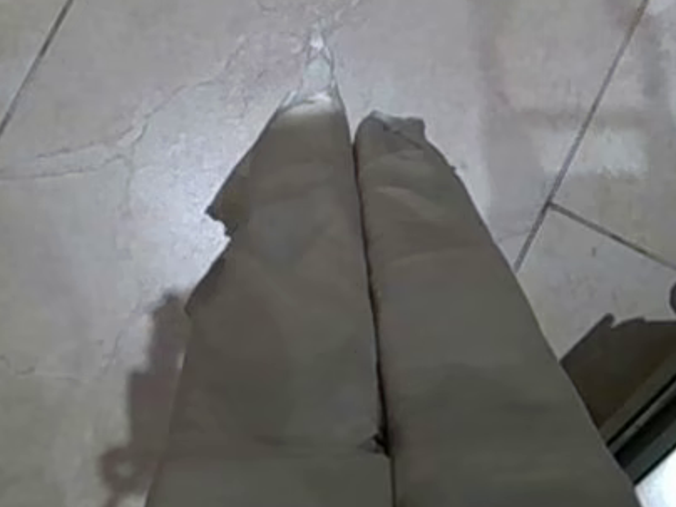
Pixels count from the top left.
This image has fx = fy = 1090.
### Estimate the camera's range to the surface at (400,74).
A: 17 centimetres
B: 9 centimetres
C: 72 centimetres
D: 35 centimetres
C

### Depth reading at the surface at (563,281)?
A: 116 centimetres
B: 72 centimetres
B

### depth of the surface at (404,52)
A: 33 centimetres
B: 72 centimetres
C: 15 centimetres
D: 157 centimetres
B

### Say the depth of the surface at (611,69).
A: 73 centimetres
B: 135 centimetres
A

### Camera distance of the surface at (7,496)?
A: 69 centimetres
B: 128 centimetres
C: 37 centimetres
A

